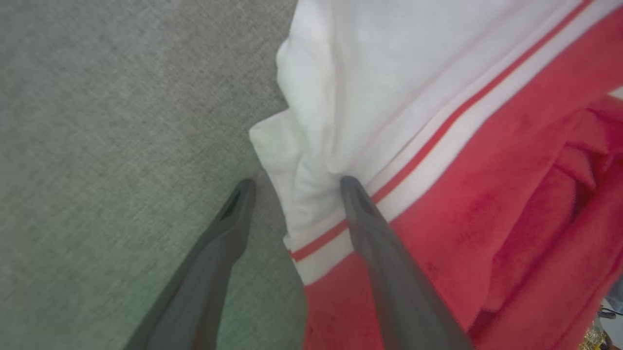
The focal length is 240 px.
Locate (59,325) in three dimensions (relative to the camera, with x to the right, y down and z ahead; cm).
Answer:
(-9.4, 5.9, 8.3)

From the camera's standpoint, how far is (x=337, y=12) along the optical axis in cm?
9.1

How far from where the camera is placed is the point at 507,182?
0.320 ft

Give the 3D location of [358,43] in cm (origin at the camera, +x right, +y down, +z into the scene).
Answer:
(1.9, -4.8, 9.1)

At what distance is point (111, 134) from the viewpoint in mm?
83

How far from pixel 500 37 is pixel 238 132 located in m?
0.12

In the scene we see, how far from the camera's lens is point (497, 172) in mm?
97

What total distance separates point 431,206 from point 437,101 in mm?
43

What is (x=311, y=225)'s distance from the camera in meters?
0.09

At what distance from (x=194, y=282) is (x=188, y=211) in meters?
0.03

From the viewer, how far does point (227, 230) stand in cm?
7.7

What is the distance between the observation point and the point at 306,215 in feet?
0.30

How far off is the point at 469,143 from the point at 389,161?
3.4 cm

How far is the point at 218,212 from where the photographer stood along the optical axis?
0.08m

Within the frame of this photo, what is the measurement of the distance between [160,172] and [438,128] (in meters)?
0.11

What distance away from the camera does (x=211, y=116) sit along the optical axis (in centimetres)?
8.8

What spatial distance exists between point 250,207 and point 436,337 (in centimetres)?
6.6

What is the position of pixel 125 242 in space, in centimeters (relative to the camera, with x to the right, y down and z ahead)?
(-6.7, 2.7, 8.5)
